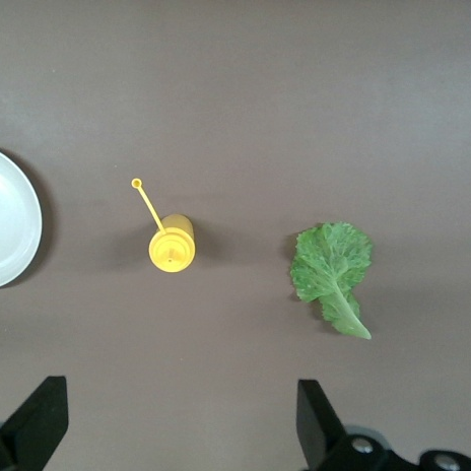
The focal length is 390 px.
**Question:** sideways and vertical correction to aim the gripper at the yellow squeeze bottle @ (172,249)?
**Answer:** Approximately 27mm left and 29mm up.

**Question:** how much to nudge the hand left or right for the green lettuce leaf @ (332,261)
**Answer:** Should be 180mm right.

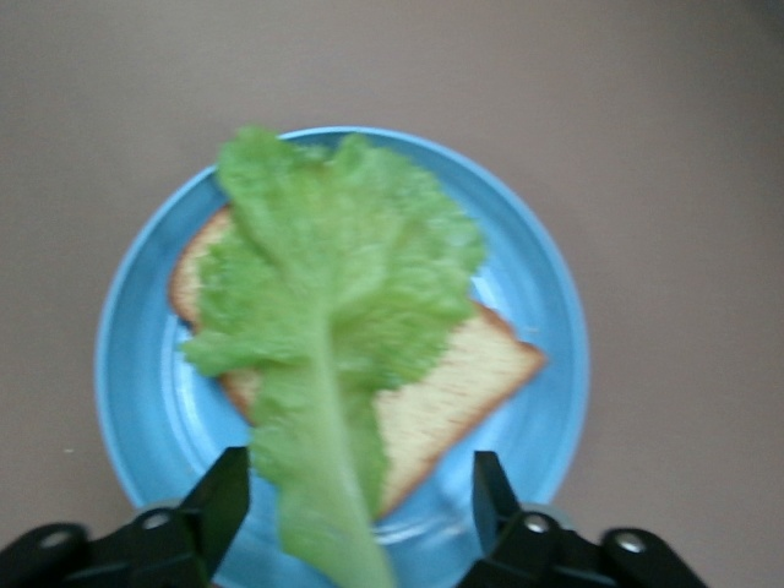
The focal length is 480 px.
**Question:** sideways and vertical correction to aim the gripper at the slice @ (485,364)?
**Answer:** Approximately 50mm right and 26mm up.

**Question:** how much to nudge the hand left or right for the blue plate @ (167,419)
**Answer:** Should be 80mm left.

